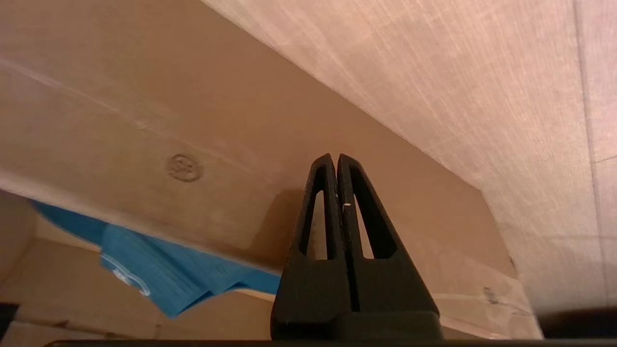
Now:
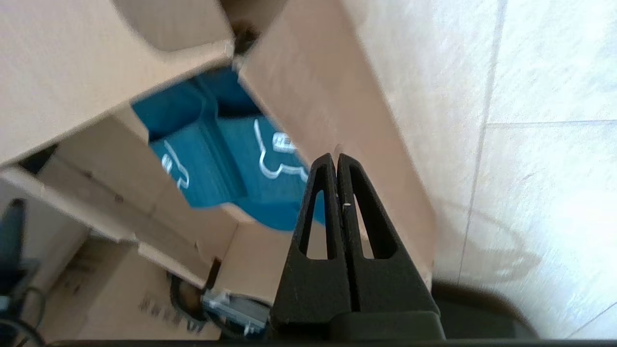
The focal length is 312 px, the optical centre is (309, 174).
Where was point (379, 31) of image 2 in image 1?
[450, 124]
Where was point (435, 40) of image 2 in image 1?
[514, 110]
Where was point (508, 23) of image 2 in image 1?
[593, 69]
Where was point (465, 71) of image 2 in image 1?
[555, 123]
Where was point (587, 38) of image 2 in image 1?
out of view
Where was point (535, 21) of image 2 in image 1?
out of view
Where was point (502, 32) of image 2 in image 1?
[589, 77]
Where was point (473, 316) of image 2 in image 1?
out of view
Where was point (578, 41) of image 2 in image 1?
out of view
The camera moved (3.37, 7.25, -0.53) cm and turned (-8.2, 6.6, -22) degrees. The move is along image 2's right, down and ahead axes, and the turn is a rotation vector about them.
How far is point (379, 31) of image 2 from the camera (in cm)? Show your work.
Same point in image 1: (450, 124)
Lens distortion: small
Without the rotation = (450, 124) rotated by (8.2, -6.6, 22) degrees = (428, 131)
Parallax in y = 131 - 31 = 100 px
Pixels from centre = 131 - 174 = -43 px
Depth = (focal length * move down - pixels from centre * move ahead) / parallax = (312 * 7.25 - (-43) * (-0.53)) / 100 = (2262 - 22.79) / 100 = 2239.21 / 100 = 22.4 cm
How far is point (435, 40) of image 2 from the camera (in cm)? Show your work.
Same point in image 1: (514, 110)
Lens distortion: small
Without the rotation = (514, 110) rotated by (8.2, -6.6, 22) degrees = (487, 142)
Parallax in y = 142 - 40 = 102 px
Pixels from centre = 142 - 174 = -32 px
Depth = (focal length * move down - pixels from centre * move ahead) / parallax = (312 * 7.25 - (-32) * (-0.53)) / 102 = (2262 - 16.96) / 102 = 2245.04 / 102 = 22.0 cm
